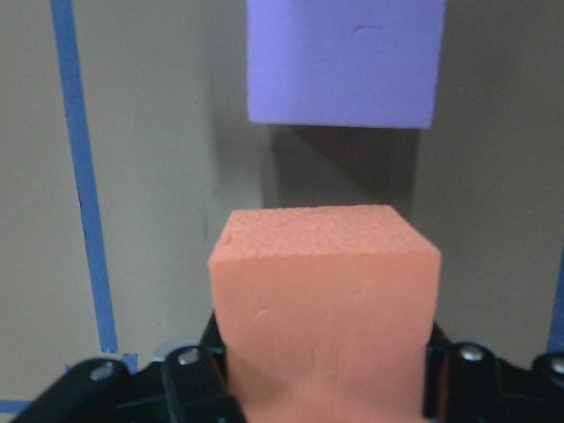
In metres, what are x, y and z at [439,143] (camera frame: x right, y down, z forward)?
(0.073, -0.031, 0.206)

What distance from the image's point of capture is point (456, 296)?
9.03 inches

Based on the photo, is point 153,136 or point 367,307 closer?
point 367,307

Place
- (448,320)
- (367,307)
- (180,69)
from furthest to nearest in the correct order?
(448,320) > (180,69) > (367,307)

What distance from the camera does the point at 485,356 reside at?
10.7cm

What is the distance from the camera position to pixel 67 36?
0.203 m

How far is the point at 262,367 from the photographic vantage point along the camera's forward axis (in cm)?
12.0

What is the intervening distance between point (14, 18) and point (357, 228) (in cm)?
18.3

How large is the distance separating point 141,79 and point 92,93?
25mm

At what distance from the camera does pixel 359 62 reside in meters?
0.138

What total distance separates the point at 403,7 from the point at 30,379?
27.5 cm

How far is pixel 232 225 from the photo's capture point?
14.4 cm

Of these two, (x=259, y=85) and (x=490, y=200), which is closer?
(x=259, y=85)

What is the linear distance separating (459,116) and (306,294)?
132mm

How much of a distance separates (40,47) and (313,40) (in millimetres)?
140

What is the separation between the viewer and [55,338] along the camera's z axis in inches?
9.99

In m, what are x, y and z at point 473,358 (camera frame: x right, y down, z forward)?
(0.045, 0.035, 0.106)

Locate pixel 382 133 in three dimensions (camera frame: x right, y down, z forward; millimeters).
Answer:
(46, -36, 206)

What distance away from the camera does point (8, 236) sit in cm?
23.6

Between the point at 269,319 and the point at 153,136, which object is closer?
the point at 269,319

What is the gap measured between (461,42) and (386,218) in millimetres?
98

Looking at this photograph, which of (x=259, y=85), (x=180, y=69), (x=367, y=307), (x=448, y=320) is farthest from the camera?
(x=448, y=320)

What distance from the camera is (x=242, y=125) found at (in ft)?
0.688
